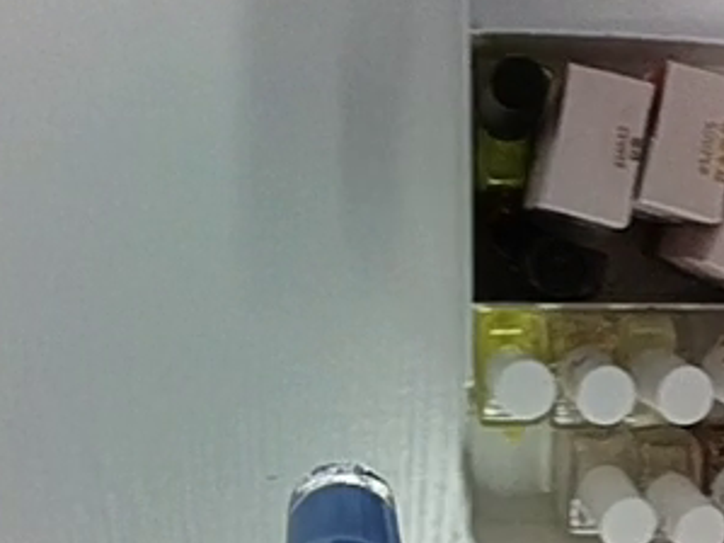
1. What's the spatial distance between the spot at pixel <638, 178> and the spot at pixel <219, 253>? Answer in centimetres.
About 14.1 centimetres apart.
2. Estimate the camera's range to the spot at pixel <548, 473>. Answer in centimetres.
I'd estimate 27.0 centimetres.
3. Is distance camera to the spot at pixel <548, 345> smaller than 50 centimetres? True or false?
True
